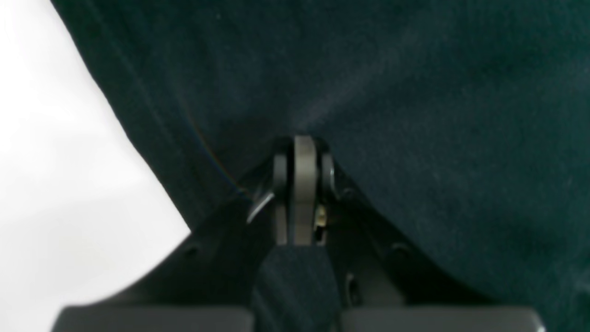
### depth check: the spot at pixel 72,137 beyond the spot at pixel 31,295?
Nope

### depth check: the spot at pixel 23,15 beyond the spot at pixel 65,230?
Nope

### Tell me the distance between the spot at pixel 31,295 and the spot at pixel 38,210. (Unit: centimeters) A rough figure will do. Reply in plain English.
Just about 5 cm.

